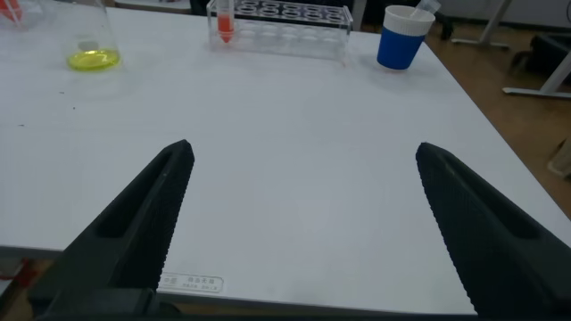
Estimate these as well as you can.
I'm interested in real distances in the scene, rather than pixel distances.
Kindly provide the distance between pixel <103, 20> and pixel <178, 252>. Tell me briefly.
364 mm
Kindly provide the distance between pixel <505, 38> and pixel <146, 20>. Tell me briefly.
3542 mm
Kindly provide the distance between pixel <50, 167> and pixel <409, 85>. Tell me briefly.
499 mm
